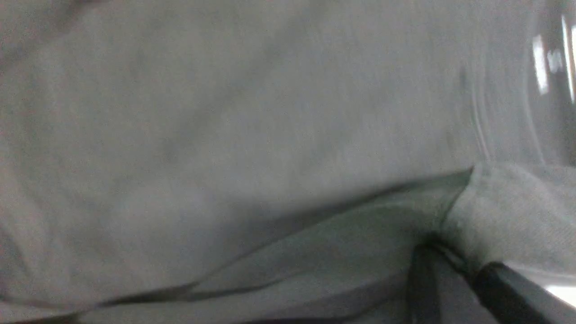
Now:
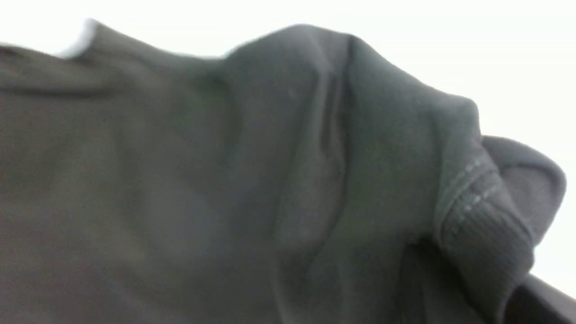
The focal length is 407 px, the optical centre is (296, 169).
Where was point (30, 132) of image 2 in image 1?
out of view
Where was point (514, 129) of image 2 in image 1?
out of view
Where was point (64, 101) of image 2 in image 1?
out of view
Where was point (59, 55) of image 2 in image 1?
out of view
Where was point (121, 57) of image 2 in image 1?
out of view
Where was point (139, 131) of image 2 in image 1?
out of view
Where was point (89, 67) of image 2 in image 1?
out of view
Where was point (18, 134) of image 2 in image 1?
out of view
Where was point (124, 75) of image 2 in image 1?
out of view
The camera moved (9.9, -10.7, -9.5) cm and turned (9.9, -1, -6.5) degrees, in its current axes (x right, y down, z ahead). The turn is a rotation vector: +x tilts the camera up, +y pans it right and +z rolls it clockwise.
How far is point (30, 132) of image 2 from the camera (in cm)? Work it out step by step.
In image 1: out of view, so can't triangulate
Estimated depth ≈ 27.1 cm
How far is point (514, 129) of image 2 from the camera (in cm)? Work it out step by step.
In image 1: out of view, so can't triangulate
Estimated depth ≈ 27.4 cm
